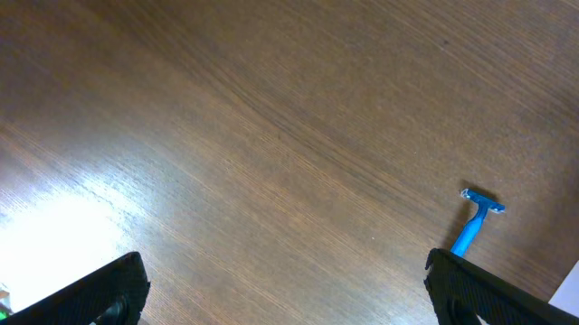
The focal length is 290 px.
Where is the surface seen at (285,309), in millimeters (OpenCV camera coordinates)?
(-6, 176, 352)

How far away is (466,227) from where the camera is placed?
30.8 cm

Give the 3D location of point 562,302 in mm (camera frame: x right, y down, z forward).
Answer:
(290, 150, 312)

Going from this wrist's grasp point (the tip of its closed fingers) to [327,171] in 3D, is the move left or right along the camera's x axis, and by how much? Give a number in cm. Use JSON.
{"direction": "right", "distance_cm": 4.3}

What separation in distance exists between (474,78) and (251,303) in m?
0.362

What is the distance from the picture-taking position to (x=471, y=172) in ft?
1.039

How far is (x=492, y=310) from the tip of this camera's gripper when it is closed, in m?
0.055

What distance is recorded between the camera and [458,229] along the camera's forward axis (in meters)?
0.322

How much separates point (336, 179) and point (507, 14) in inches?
9.79

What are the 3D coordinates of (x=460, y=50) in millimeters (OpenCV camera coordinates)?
(182, -121, 312)

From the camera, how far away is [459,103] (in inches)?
12.39

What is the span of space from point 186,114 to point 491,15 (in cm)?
35.3

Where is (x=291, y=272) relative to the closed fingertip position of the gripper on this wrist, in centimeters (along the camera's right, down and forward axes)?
(0.2, 9.6, 25.3)

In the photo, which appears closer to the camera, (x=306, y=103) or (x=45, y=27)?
(x=306, y=103)

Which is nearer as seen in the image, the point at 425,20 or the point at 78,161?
the point at 425,20

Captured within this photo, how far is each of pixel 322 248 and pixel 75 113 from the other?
1.156ft

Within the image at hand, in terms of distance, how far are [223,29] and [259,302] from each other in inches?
12.98

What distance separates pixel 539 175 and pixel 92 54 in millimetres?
536

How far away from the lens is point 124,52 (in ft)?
1.173

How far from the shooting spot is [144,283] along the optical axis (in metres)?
0.095

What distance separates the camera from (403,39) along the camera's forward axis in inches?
12.53

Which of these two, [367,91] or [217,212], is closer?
[367,91]

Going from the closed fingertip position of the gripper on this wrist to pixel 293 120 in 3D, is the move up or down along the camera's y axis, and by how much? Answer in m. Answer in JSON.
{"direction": "up", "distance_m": 0.082}

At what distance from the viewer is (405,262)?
13.03 inches

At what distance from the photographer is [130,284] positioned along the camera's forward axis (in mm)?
86
